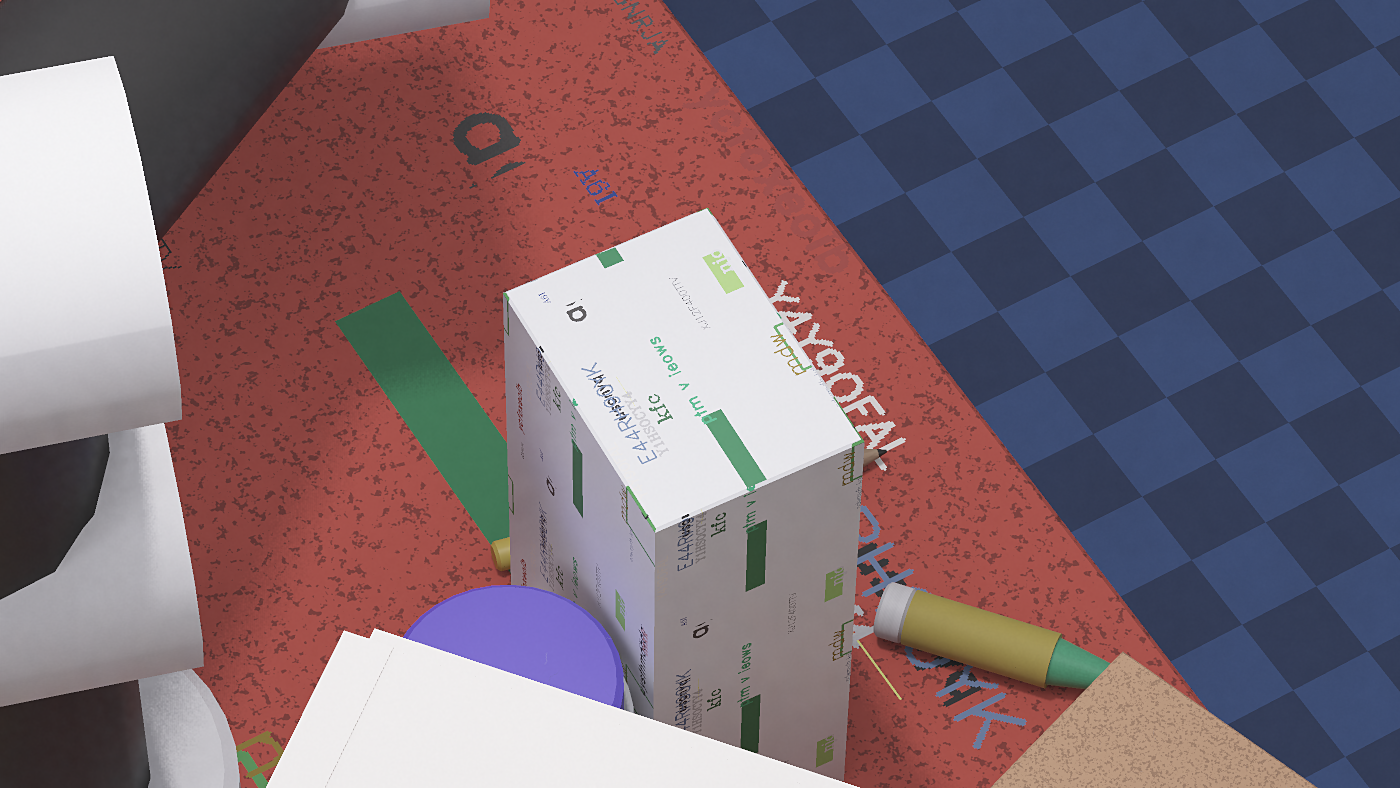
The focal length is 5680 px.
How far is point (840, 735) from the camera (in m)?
1.60
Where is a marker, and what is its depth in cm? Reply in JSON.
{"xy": [983, 639], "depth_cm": 163.5}
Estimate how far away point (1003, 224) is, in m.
2.59
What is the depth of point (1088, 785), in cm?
157.9
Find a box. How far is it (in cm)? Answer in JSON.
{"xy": [689, 489], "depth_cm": 147.6}
